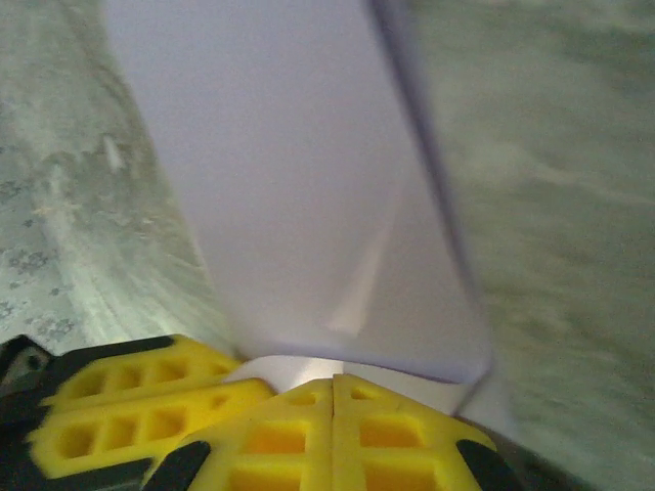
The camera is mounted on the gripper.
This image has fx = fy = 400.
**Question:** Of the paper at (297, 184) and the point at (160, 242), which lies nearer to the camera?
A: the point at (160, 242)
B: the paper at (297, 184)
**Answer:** B

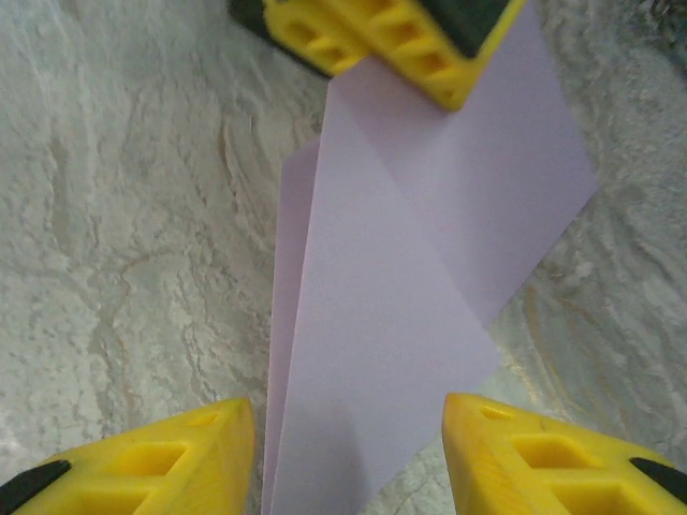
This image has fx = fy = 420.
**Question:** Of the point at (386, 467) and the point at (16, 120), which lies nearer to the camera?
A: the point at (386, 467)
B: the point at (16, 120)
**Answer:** A

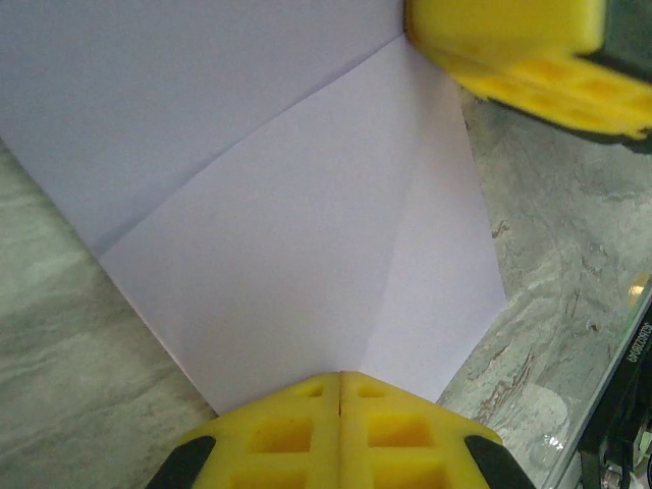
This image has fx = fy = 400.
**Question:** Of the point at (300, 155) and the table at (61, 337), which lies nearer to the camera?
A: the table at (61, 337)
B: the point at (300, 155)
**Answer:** A

